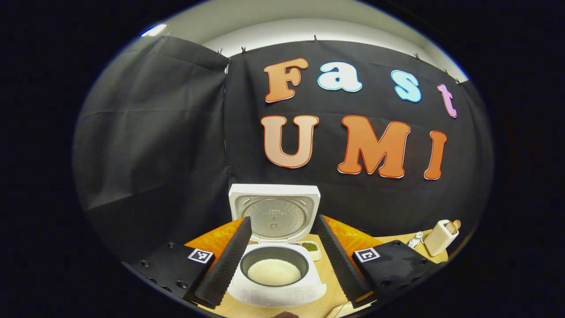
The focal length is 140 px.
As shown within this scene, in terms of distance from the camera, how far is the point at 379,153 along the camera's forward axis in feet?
1.766

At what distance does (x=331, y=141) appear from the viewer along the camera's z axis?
0.650m

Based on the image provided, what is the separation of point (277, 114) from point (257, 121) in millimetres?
159

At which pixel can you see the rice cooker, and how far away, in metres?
(276,265), 0.386 metres

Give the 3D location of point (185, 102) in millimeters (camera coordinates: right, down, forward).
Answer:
(-529, -364, 575)

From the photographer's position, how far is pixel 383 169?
536mm

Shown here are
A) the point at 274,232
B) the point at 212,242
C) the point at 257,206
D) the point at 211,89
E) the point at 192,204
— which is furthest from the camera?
the point at 211,89

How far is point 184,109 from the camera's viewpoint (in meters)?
0.580

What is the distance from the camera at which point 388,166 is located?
0.523 meters

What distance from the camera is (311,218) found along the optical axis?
0.372 meters

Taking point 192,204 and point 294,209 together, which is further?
point 192,204

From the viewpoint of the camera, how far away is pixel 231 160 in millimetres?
960

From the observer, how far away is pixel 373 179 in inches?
22.38

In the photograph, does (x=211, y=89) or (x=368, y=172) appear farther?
(x=211, y=89)

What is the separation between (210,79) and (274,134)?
65.5 cm

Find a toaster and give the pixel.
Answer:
(440,237)

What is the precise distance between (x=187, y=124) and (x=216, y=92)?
37.2 centimetres

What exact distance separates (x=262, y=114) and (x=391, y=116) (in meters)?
0.721

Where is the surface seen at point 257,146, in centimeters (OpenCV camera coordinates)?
(-15.6, -10.9, 89.0)
